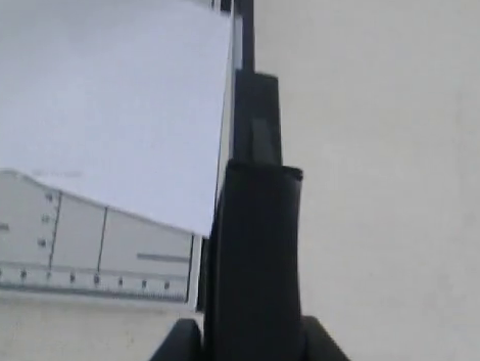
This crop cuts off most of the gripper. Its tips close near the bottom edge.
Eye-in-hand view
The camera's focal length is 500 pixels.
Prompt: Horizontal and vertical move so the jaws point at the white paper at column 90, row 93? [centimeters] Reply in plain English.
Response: Aligning the claw with the white paper in the end effector's frame takes 7.2 cm to the left and 4.4 cm up.

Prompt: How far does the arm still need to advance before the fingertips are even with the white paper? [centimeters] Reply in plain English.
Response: The approach depth from the fingertips to the white paper is about 14.4 cm.

